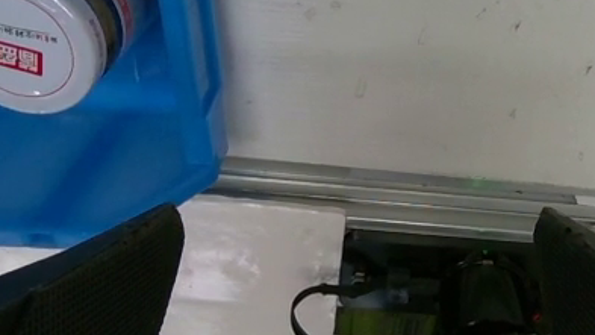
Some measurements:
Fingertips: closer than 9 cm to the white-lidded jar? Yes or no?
no
